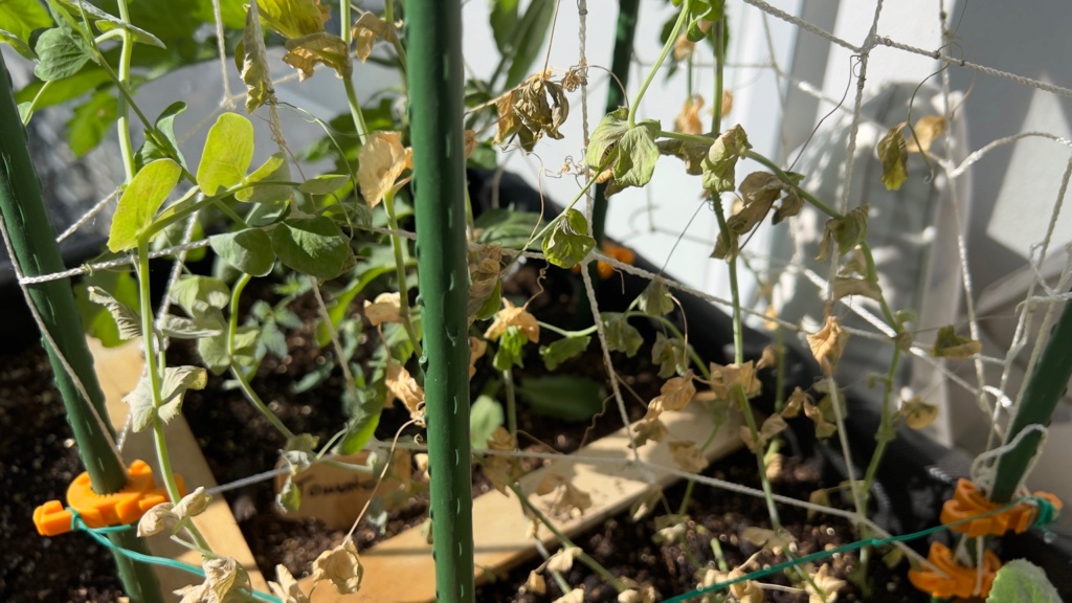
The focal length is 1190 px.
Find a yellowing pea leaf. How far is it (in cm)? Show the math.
Position in the image: (141, 203)
Endpoints: (110, 250), (170, 159)
Size in the image = √((170 − 110)² + (250 − 159)²) = 109 px
Physical size ≈ 3.4 cm
Distance = focal length × physical size ÷ size in the image = 1190 × 3.4 ÷ 109 = 37.1 cm
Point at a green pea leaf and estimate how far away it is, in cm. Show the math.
Position in the image: (564, 396)
Endpoints: (518, 392), (603, 400)
Size in the image = √((603 − 518)² + (400 − 392)²) = 85 px
Physical size ≈ 4.4 cm
Distance = focal length × physical size ÷ size in the image = 1190 × 4.4 ÷ 85 = 61.6 cm
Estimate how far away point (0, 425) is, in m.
0.607
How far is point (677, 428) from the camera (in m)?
0.610
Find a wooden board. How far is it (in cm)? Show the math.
Position in the image: (507, 517)
Endpoints: (314, 601), (739, 421)
Size in the image = √((739 − 314)² + (601 − 421)²) = 462 px
Physical size ≈ 21.2 cm
Distance = focal length × physical size ÷ size in the image = 1190 × 21.2 ÷ 462 = 54.6 cm
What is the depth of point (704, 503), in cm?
57.3
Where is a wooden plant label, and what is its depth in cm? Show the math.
Position in the image: (332, 491)
Endpoints: (276, 493), (386, 479)
Size in the image = √((386 − 276)² + (493 − 479)²) = 111 px
Physical size ≈ 5.1 cm
Distance = focal length × physical size ÷ size in the image = 1190 × 5.1 ÷ 111 = 54.7 cm
